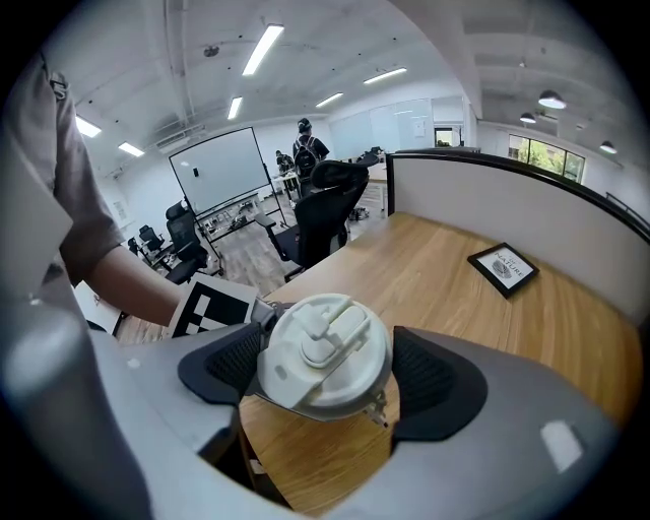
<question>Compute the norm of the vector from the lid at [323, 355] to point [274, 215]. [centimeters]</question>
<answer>They're about 339.0 centimeters apart.</answer>
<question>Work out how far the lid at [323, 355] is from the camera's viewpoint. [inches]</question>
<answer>The camera is 3.2 inches from the lid at [323, 355].</answer>
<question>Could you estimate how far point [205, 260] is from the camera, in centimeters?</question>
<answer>154.9 centimeters, roughly.</answer>
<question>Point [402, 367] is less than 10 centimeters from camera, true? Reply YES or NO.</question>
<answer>YES</answer>
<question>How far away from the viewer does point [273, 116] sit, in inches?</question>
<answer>Looks like 146.2 inches.</answer>
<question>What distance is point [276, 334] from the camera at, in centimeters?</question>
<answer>It's 9.9 centimeters away.</answer>
